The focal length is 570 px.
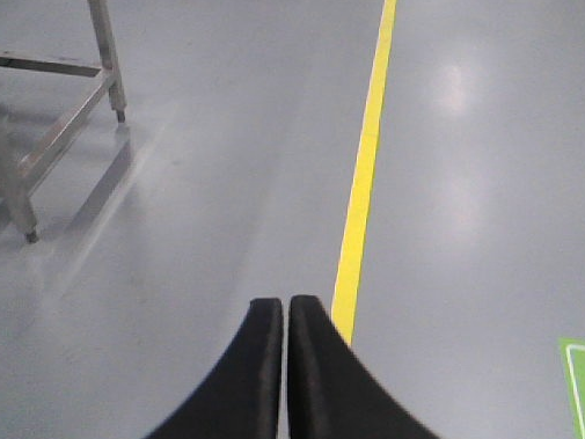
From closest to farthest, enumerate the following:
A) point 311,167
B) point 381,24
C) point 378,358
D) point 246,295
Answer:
point 378,358, point 246,295, point 311,167, point 381,24

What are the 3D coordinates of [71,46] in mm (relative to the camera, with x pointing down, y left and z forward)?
(-685, 876, 2238)

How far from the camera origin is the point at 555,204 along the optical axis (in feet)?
5.506

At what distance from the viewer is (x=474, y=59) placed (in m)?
2.286

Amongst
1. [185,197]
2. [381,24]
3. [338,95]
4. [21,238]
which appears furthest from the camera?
[381,24]

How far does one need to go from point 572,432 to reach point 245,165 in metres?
1.083

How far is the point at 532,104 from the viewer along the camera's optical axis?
2064 millimetres

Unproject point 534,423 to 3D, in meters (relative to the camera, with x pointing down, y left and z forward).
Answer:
(0.413, -0.490, 1.192)

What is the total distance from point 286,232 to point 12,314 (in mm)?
691

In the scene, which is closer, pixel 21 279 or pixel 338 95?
pixel 21 279

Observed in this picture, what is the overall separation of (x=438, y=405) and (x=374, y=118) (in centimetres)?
104.4

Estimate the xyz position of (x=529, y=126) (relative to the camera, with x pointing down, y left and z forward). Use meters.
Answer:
(-0.317, -0.809, 1.960)

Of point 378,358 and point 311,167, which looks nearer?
point 378,358

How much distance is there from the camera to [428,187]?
67.19 inches

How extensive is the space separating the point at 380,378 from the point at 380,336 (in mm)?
107

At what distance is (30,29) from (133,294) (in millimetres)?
1521

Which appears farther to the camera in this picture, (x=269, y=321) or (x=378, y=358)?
(x=378, y=358)

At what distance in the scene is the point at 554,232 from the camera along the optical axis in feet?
5.233

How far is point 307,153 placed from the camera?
180.1 cm

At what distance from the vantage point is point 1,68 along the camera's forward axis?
210.9 cm

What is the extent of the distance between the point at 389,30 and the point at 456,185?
101.8 cm

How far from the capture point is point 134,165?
172.6 cm

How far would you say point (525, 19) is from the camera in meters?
2.585
